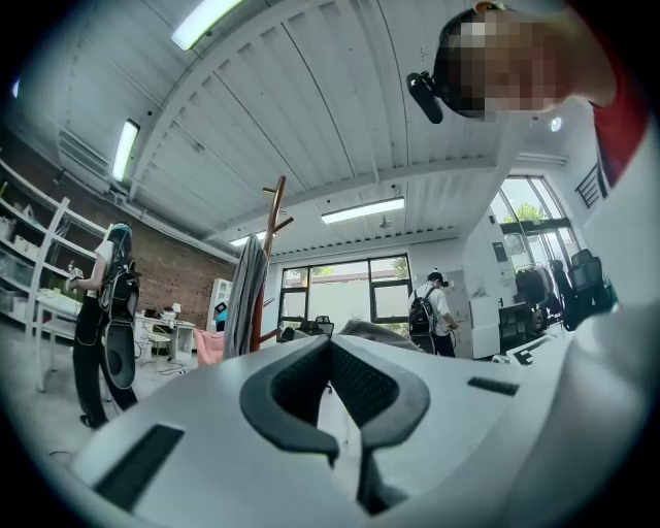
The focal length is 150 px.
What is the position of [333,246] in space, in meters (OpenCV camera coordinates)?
(0.103, -0.407, 4.029)

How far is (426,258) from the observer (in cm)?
322.0

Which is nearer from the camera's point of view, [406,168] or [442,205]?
[406,168]

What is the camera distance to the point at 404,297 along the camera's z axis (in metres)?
3.319

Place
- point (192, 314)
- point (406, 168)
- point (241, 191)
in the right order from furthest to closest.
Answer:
point (192, 314)
point (241, 191)
point (406, 168)

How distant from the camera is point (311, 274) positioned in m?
4.288

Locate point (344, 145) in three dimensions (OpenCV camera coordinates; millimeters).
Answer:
(179, -1372, 1574)

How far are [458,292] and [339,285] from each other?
2.621 m

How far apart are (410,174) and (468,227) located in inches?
89.41

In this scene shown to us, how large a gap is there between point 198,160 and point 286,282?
12.095 ft

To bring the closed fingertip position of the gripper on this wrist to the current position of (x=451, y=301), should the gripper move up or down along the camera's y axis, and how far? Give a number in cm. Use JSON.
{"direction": "down", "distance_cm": 67.9}

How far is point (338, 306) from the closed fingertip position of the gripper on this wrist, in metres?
3.743

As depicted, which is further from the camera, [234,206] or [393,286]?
[393,286]

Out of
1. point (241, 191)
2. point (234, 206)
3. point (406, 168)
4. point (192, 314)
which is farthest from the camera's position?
point (192, 314)

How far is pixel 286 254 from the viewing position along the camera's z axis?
449.9 cm

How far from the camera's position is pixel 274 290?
14.447 ft

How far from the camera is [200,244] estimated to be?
3219 millimetres

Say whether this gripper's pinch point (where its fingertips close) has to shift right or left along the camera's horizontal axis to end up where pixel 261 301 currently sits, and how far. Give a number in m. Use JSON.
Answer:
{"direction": "left", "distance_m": 0.230}

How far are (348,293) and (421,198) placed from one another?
2581mm

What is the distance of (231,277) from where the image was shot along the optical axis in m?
4.129

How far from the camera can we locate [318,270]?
4259 millimetres

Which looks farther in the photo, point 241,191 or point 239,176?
point 241,191

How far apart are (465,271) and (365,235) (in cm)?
238.5

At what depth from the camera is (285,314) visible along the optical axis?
428.5cm

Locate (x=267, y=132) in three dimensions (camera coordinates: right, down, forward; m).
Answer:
(-0.688, -1.446, 1.362)

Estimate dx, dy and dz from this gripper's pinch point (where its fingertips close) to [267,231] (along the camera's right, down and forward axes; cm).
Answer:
(-24.4, -17.2, 45.4)

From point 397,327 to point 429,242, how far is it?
2.090 m
